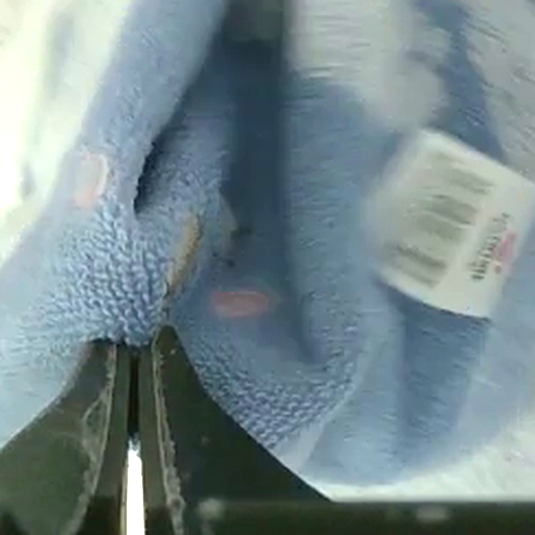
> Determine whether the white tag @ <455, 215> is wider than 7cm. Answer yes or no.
no
